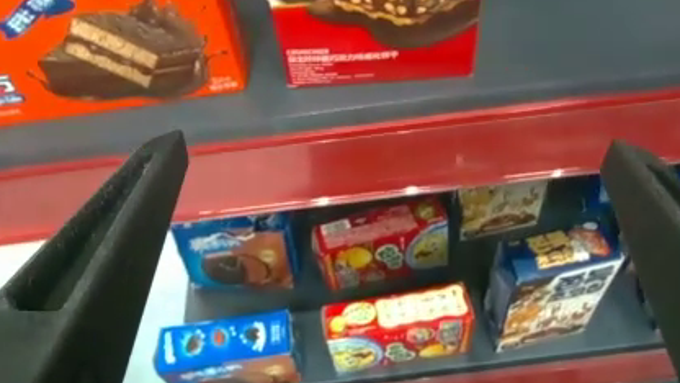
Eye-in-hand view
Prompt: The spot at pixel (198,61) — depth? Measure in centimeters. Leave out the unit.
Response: 26.1

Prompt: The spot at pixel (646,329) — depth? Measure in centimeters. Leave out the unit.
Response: 58.3

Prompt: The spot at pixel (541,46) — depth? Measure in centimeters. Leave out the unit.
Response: 28.2

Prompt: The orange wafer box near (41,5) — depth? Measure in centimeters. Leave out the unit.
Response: 23.0

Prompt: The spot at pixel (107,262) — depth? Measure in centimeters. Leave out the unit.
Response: 8.9

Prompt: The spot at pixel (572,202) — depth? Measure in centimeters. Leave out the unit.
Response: 66.8

